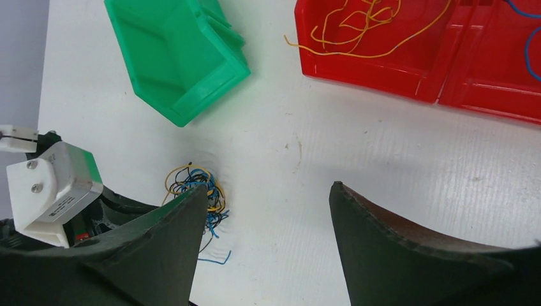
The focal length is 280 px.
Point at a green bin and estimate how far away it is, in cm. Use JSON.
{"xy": [181, 44], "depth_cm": 38.4}
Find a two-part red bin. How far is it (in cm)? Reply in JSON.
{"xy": [457, 68], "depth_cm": 18.5}
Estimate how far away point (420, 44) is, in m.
0.242
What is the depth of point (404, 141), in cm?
25.3
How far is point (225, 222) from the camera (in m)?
0.347
